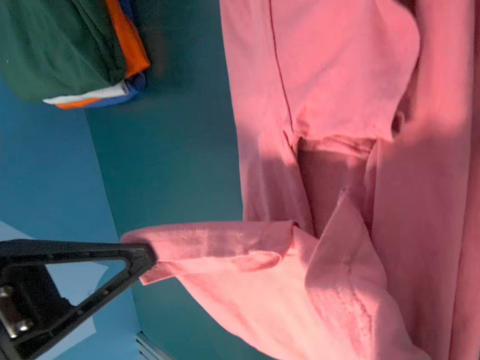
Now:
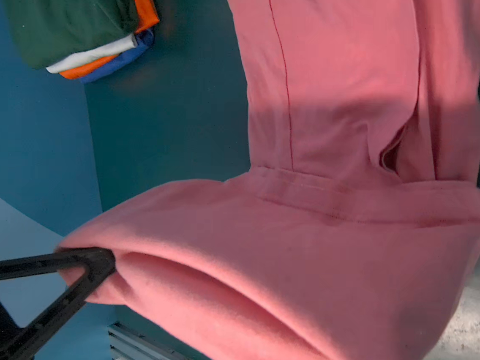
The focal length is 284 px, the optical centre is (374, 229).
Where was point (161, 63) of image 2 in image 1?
[157, 110]
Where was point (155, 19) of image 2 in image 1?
[146, 64]
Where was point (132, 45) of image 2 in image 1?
[123, 92]
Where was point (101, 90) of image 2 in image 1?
[100, 115]
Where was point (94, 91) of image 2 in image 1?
[93, 113]
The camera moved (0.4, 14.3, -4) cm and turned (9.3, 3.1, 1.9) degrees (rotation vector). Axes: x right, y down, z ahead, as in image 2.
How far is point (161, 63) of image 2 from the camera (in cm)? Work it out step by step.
Match in image 1: (157, 110)
Lens distortion: small, but non-square pixels can throw off triangulation
Depth by eye ≈ 38.8 cm
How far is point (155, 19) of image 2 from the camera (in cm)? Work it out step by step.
Match in image 1: (146, 64)
Lens distortion: small, but non-square pixels can throw off triangulation
Depth by eye ≈ 36.8 cm
